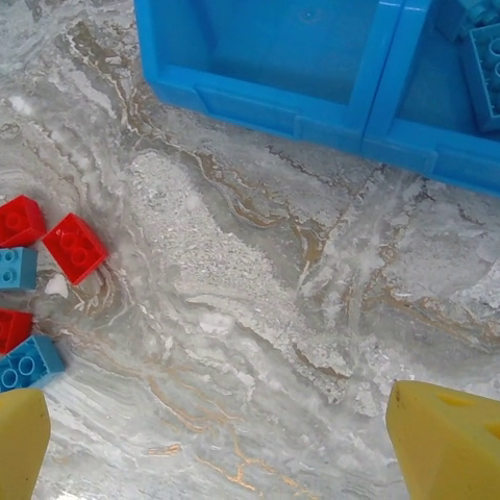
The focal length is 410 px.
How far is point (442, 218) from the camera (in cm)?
26.5
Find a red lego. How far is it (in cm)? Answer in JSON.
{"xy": [73, 245], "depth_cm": 30.3}
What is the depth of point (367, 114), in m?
0.225
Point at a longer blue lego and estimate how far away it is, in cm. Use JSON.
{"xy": [31, 364], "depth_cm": 29.6}
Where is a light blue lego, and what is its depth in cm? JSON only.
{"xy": [10, 266], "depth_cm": 31.5}
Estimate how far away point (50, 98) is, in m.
0.367
